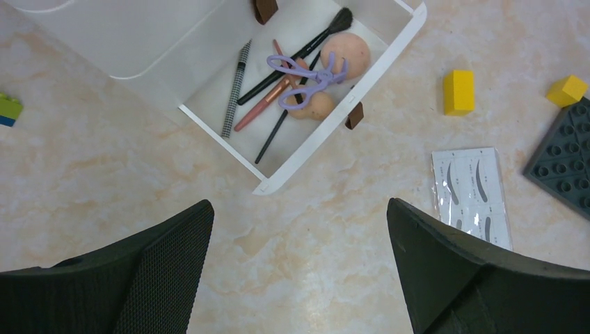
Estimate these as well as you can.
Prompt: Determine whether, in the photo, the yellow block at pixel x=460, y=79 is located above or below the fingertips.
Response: above

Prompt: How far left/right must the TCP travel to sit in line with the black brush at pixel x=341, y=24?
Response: right 5 cm

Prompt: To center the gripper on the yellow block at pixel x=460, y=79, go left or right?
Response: right

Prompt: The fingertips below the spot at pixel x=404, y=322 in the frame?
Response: no

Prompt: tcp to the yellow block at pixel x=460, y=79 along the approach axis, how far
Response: 23 cm

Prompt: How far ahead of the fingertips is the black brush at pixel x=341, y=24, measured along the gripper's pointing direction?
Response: 29 cm

